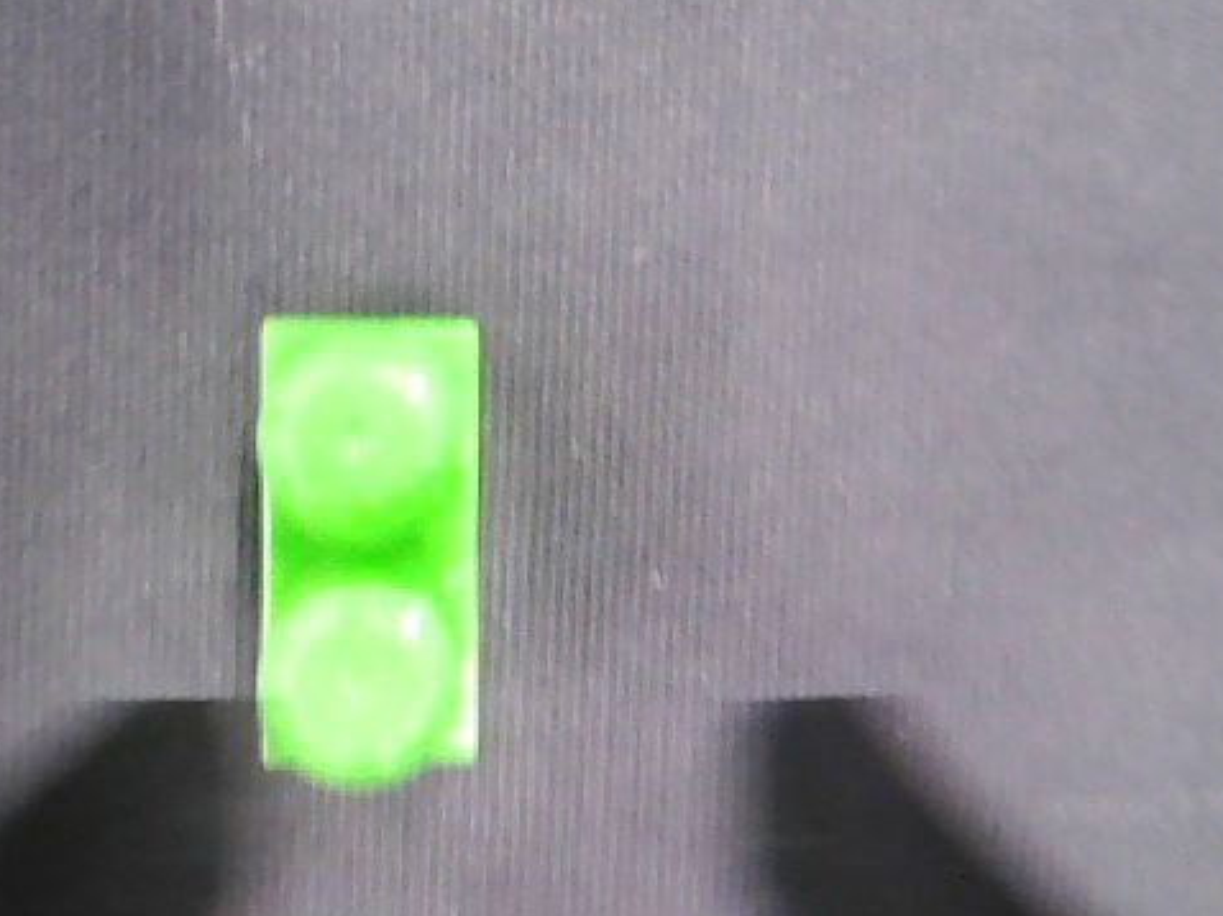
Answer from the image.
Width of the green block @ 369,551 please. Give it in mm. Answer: Approx. 30 mm.
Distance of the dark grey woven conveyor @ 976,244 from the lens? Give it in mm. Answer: Approx. 208 mm.
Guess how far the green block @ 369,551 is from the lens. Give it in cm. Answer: Approx. 18.1 cm.
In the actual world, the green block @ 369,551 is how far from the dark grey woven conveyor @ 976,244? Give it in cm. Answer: Approx. 11.1 cm.
